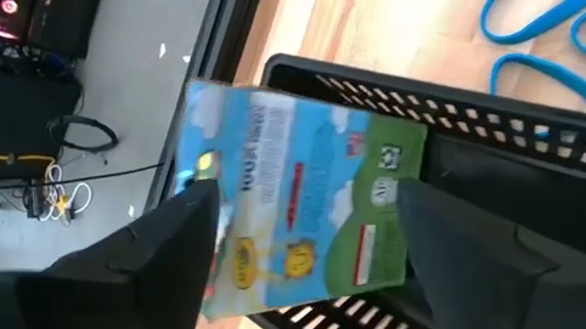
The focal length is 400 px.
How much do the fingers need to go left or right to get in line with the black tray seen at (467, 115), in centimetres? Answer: Right 5.7 centimetres
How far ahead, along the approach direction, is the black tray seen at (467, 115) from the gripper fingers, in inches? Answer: 1.3 inches
